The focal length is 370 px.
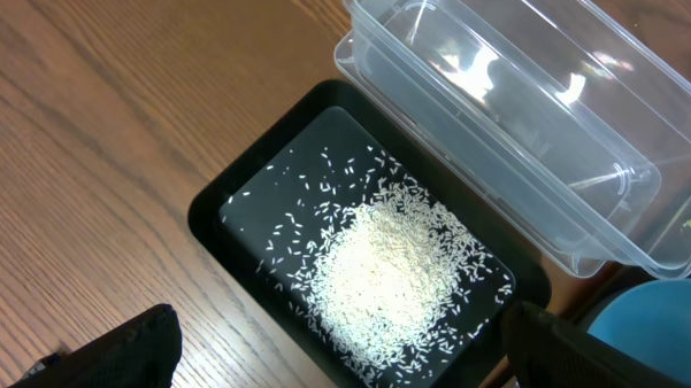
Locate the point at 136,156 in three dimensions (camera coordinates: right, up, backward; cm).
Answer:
(-19.6, 3.5, -34.4)

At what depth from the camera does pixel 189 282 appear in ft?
1.08

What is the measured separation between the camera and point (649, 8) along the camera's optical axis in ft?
1.33

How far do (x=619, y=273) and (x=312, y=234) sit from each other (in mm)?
290

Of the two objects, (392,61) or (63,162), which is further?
(63,162)

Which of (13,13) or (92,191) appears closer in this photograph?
(92,191)

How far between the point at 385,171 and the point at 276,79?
0.14 metres

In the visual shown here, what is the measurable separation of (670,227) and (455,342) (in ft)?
0.62

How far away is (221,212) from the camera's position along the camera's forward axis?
0.34m

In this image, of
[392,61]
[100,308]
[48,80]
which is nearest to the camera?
[392,61]

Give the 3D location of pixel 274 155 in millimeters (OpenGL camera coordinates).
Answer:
(-67, 36, -350)

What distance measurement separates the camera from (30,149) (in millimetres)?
341

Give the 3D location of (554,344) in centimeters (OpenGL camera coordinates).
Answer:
(4.1, -3.0, -7.3)

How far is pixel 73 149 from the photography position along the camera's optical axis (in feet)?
1.12

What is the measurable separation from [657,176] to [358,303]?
30.6 centimetres

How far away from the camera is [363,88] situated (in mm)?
359

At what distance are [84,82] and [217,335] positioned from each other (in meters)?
0.27

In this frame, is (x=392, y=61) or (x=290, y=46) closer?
(x=392, y=61)

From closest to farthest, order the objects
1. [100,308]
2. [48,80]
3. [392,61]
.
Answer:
[392,61] < [100,308] < [48,80]

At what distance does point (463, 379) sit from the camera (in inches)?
12.81

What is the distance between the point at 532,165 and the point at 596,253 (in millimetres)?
103

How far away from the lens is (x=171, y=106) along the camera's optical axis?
13.93 inches

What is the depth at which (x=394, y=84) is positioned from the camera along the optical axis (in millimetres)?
322
